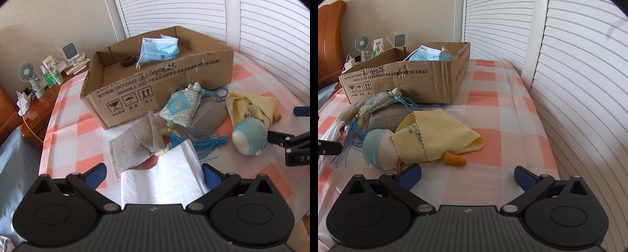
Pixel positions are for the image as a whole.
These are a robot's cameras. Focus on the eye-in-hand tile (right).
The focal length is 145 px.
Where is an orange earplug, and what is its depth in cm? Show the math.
Position in the image: (454, 159)
Endpoints: (443, 157), (465, 164)
Size in pixels = √((465 − 443)² + (164 − 157)²) = 23 px
Actual size ≈ 2.5 cm
Distance = focal length × actual size ÷ size in pixels = 145 × 2.5 ÷ 23 = 15.8 cm
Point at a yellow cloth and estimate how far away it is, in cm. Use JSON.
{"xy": [441, 135], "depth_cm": 16.2}
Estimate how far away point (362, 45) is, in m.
0.570
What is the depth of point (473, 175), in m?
0.147
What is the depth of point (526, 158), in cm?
16.5
